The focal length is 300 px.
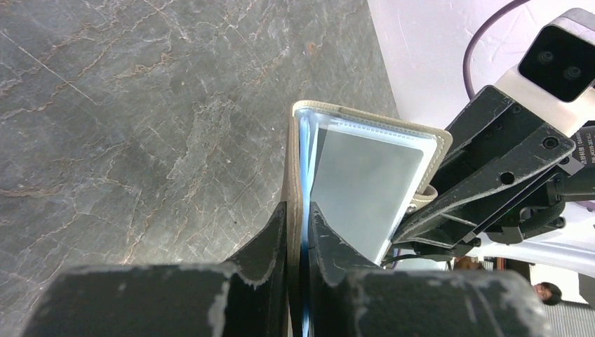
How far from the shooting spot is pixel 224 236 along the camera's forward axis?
0.265 meters

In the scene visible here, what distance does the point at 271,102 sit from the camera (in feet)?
1.074

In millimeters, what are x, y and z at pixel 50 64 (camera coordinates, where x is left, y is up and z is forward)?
(145, 60, 172)

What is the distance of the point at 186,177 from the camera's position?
23.9 centimetres

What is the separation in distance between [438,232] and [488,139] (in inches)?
2.87

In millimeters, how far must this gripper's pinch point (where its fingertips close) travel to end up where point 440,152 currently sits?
78

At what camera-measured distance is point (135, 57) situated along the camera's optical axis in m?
0.211

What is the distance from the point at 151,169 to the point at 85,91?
0.063 metres

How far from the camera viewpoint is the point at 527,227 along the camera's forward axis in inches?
11.92

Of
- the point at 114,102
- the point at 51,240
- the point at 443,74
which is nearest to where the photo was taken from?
the point at 51,240

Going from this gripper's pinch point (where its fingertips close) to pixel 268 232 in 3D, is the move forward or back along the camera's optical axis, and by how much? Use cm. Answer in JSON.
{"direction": "back", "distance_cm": 4.9}

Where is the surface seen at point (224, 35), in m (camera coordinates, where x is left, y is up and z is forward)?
(0.072, 0.124, 0.280)

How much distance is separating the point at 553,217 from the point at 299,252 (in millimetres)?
314

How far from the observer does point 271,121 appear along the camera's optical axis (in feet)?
1.068

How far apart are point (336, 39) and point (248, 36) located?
196 mm

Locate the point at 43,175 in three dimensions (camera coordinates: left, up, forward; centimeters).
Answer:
(14.4, -0.4, 16.7)

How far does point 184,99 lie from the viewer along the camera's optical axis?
0.791 ft

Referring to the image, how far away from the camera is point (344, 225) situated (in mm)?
187

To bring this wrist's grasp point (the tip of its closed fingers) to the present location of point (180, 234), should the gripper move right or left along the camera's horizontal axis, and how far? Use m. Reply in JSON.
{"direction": "left", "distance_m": 0.091}

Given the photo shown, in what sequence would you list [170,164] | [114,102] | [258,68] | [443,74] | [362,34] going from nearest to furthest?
[114,102]
[170,164]
[258,68]
[362,34]
[443,74]

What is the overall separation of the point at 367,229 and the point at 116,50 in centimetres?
20.3

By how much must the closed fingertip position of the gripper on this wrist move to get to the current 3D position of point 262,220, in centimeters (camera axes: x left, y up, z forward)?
(3.8, -3.3, 15.6)

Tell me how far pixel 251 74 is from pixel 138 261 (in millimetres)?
197

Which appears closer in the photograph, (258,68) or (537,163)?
(537,163)

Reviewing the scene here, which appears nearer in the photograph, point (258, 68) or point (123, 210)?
point (123, 210)

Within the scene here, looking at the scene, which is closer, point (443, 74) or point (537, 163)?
point (537, 163)

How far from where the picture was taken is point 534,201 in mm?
279
